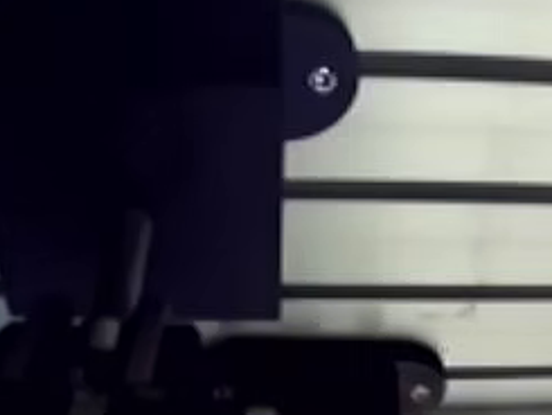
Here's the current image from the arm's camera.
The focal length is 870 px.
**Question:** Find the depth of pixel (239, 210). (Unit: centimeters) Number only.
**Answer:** 20.3

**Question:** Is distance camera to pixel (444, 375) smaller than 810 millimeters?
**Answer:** Yes.

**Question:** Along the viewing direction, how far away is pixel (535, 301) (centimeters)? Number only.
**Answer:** 32.9

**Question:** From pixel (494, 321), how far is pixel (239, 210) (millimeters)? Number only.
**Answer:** 169

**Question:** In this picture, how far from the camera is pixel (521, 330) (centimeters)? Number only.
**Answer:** 34.0

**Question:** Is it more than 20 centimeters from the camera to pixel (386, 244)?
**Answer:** Yes.

